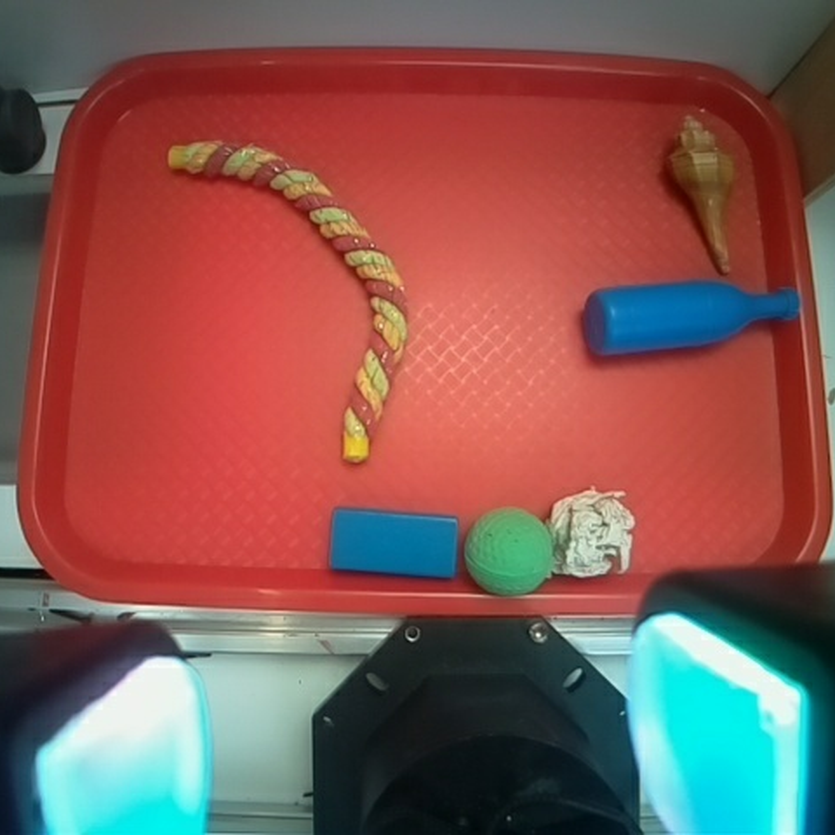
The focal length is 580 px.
Input: How much is the width of the red tray at (x=418, y=72)? Measure in centimeters.
Output: 41.0 cm.
Input: How long is the blue bottle at (x=668, y=320) at its longest point? Measure in centimeters.
Output: 11.7 cm.
Input: Would you say the blue bottle at (x=668, y=320) is wider than 1 cm? Write 1 for yes and 0 for no.
Output: 1
Input: Compute the depth of the seashell at (x=707, y=183) in camera coordinates. Measure in centimeters.
Output: 29.8 cm.
